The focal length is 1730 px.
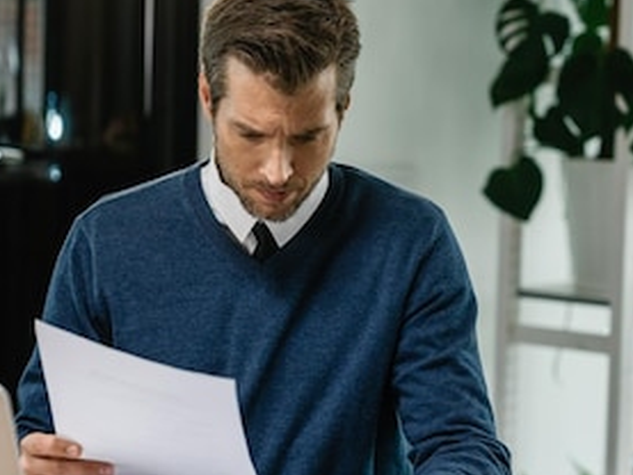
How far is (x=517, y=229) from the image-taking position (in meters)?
3.68

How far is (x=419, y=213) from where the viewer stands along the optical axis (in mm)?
2151

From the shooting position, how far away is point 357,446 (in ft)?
6.76

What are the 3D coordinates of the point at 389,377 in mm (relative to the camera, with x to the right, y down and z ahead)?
(88, 169, 2091)

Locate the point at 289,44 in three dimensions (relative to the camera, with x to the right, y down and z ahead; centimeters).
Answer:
(-3, -23, 208)

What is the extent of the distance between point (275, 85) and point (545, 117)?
1.59m

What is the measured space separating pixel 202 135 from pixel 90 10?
1.16 feet

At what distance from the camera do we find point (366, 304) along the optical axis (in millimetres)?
2094

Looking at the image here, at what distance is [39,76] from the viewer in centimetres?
371

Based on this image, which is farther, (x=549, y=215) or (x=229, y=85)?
(x=549, y=215)

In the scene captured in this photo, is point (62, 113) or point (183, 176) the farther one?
point (62, 113)

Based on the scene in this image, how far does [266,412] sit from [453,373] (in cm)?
23

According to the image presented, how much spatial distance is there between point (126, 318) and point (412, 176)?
1.70 metres

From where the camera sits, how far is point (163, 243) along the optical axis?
2130mm

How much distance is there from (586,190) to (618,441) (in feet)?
1.67

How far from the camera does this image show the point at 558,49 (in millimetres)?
3572

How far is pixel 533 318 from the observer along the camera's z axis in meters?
4.06

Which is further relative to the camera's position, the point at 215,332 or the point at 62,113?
the point at 62,113

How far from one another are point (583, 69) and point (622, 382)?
625 millimetres

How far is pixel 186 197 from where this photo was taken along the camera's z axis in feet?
7.10

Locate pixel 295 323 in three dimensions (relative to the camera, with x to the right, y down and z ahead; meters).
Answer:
(-0.02, 0.10, 2.09)
